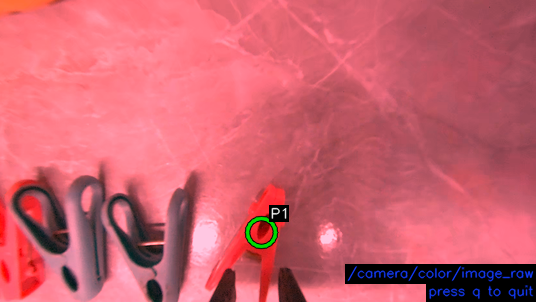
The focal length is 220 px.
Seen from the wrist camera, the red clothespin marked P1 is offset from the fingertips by 0.5 cm right.
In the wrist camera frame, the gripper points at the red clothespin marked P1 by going up.
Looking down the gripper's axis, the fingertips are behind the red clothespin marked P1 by 1.0 cm.
